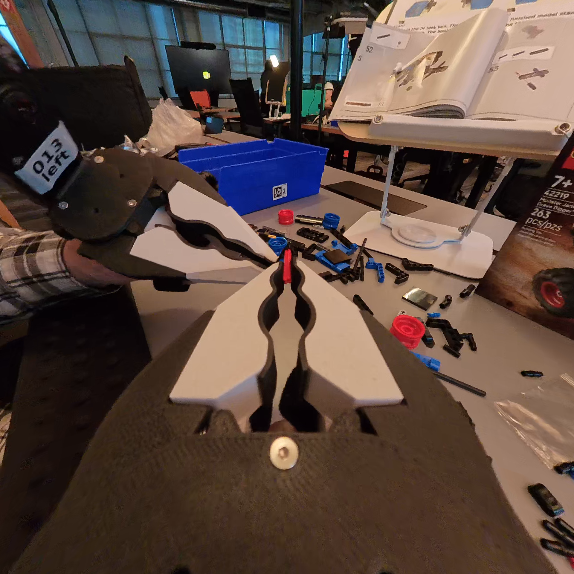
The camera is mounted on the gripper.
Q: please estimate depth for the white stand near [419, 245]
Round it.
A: around 40 centimetres
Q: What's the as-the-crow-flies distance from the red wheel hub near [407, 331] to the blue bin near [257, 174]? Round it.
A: around 40 centimetres
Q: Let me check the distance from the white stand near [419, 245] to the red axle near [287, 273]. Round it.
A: around 35 centimetres
